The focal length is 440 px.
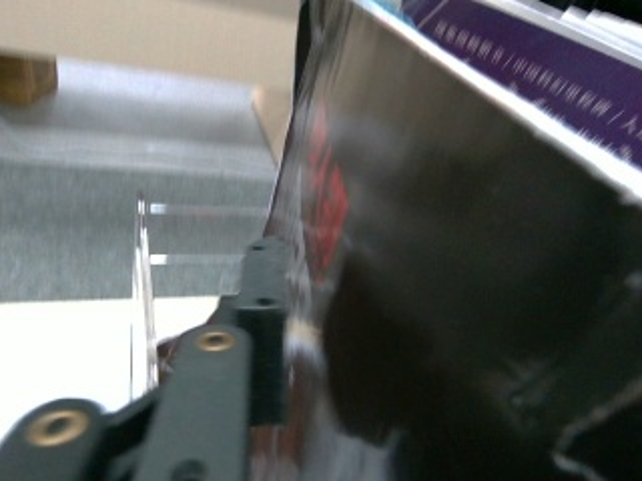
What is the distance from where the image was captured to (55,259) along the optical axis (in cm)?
109.6

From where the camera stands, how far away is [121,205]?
132.1cm

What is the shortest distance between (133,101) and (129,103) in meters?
0.026

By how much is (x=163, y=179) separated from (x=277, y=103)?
0.585 meters

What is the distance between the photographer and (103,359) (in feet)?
0.951

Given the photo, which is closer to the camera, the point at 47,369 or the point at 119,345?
the point at 47,369

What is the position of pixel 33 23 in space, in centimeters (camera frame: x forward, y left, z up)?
(111.0, 78.5, 59.5)

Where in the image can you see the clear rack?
[141, 291]

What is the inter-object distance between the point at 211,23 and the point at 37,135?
0.734 metres

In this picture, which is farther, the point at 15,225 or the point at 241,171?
the point at 241,171

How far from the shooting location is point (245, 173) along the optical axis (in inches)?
65.51

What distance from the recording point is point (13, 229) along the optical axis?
1.114 meters

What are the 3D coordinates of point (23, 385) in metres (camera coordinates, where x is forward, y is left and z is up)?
(0.261, 0.191, -0.094)

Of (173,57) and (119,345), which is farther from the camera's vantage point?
(173,57)

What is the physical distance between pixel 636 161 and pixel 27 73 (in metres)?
1.823

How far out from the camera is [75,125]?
1.533 metres

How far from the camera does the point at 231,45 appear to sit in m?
1.331

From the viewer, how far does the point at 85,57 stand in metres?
1.215
